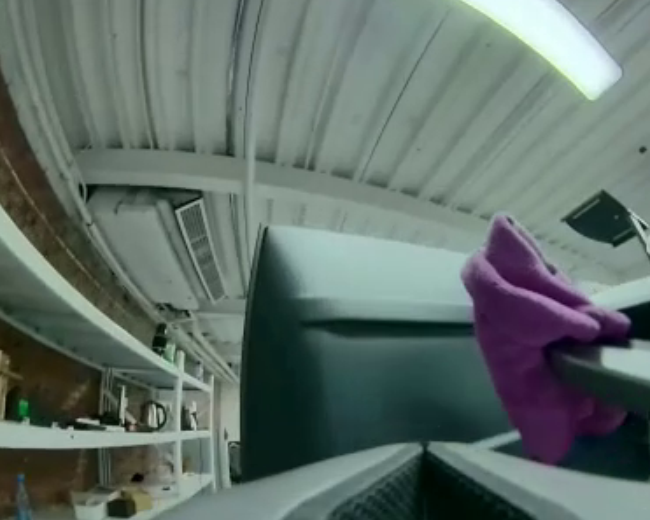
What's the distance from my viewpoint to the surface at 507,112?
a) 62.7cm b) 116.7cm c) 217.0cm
b)
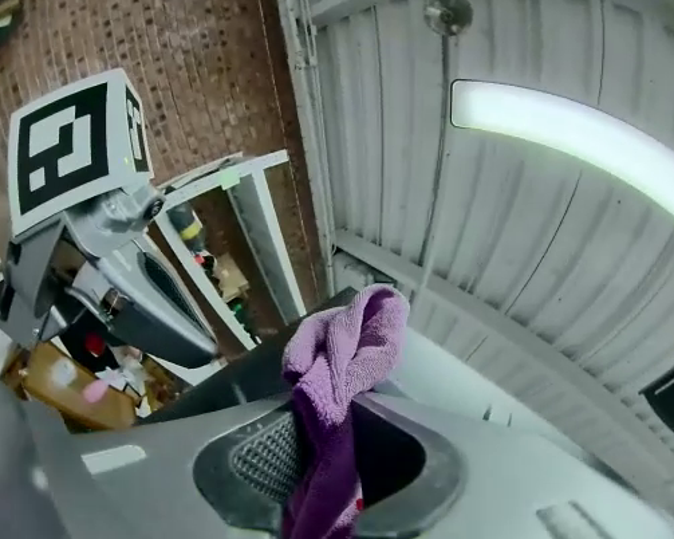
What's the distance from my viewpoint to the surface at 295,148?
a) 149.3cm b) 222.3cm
a)
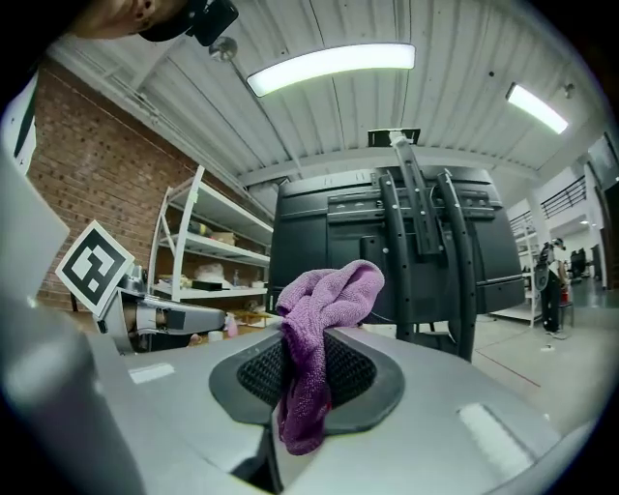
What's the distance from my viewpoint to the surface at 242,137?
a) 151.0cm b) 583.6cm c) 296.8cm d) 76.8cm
a)
